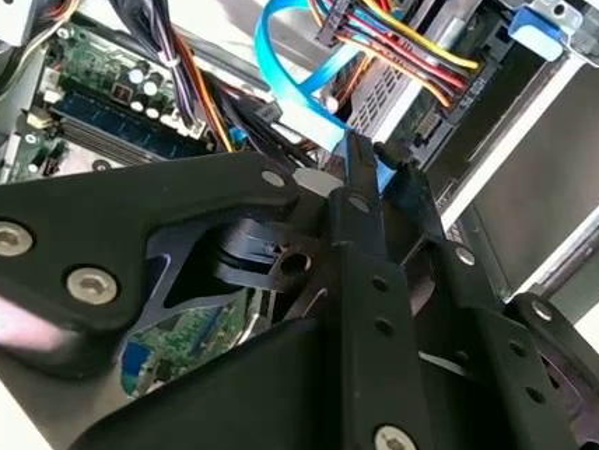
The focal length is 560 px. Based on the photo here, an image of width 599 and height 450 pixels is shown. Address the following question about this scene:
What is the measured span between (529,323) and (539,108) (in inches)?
3.96

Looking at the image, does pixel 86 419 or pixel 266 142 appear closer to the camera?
pixel 86 419

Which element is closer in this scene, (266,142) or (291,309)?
(291,309)

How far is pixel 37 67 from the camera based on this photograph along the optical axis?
0.33 meters

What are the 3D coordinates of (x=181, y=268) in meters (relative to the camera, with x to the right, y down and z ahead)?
(-0.022, 0.008, 0.105)

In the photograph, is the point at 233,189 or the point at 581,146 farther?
the point at 581,146

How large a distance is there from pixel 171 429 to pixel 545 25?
0.521 feet

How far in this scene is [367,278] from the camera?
0.298 feet

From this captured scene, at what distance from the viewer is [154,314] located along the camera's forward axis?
97mm

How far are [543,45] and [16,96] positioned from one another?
30.3 centimetres

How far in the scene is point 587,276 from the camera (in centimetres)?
19.8

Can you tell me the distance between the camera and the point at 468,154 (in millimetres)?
196

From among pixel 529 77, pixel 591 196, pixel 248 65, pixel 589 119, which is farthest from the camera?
pixel 248 65

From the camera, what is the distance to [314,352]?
0.08 metres

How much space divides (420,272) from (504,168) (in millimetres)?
202

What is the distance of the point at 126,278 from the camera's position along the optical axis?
2.91 inches

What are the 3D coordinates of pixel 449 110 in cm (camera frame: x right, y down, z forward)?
(5.0, -3.8, 18.0)

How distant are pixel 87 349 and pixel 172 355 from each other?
0.40 metres

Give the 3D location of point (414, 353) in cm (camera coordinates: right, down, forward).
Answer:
(1.7, 1.9, 7.9)

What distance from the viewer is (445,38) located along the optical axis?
0.18m

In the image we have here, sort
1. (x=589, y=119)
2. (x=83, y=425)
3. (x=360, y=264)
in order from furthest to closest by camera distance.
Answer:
(x=589, y=119)
(x=360, y=264)
(x=83, y=425)

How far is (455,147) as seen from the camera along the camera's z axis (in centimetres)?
19.4
